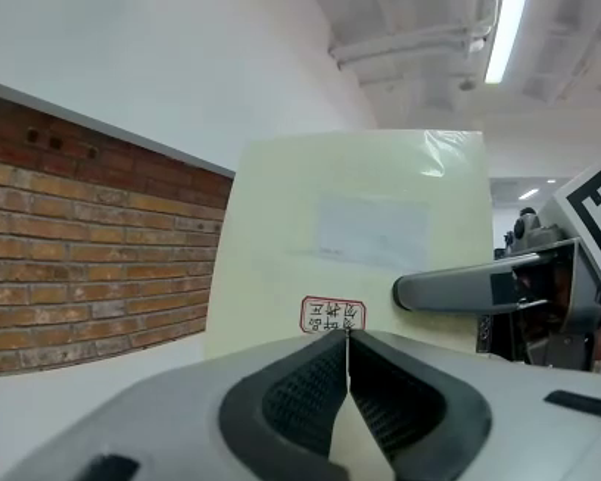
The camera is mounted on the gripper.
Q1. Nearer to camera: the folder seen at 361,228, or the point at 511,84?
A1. The folder seen at 361,228

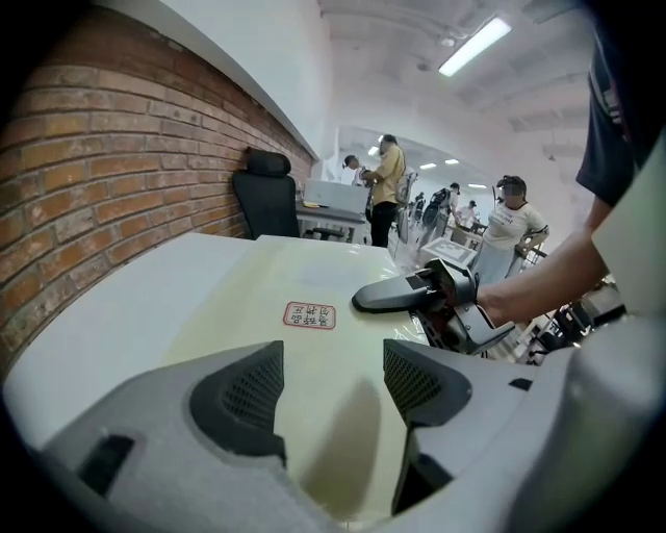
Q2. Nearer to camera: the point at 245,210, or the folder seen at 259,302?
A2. The folder seen at 259,302

